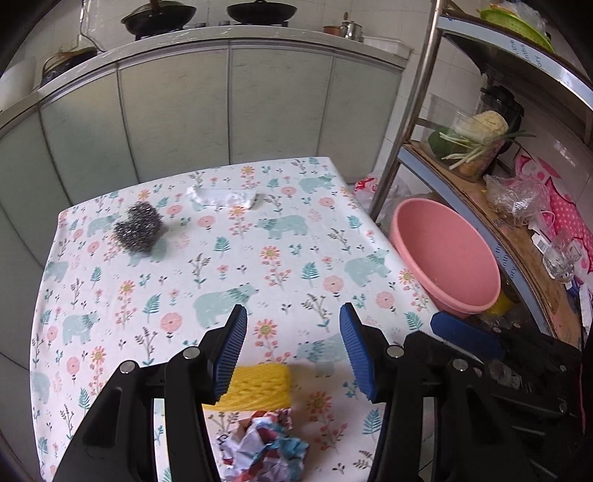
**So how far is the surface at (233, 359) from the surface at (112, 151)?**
932 mm

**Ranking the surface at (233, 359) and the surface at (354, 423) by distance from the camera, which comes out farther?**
The surface at (354, 423)

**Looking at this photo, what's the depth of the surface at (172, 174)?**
797 mm

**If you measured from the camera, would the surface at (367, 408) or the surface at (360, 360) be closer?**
The surface at (360, 360)

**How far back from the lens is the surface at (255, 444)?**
98 mm

